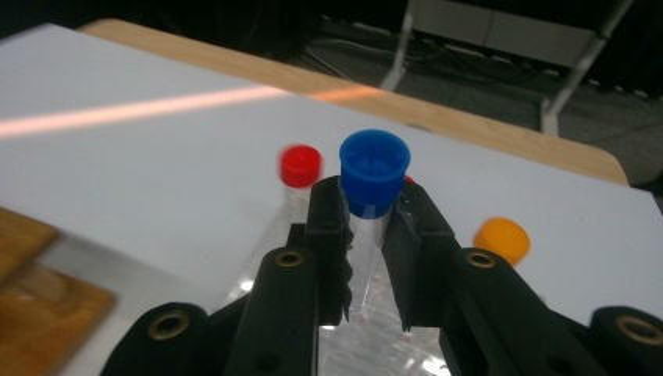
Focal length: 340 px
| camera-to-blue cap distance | 69mm. |
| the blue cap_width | 12mm. |
